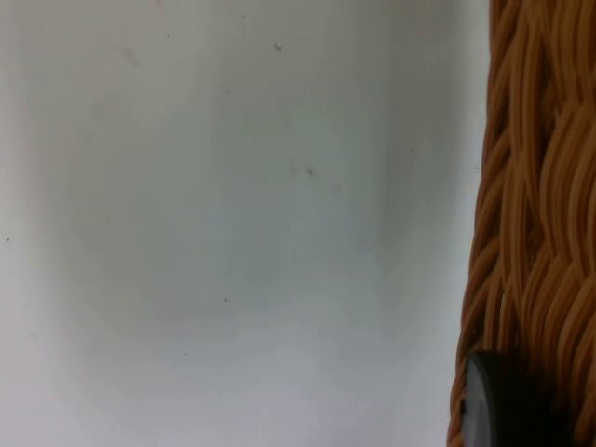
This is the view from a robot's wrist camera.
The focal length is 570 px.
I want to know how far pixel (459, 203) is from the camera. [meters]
0.323 m
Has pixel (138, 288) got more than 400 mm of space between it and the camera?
Nope
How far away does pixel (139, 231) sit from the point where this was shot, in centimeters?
24.6 cm
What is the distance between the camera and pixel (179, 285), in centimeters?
26.0 cm
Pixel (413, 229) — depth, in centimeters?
31.3 cm
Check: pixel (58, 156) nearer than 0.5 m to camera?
Yep
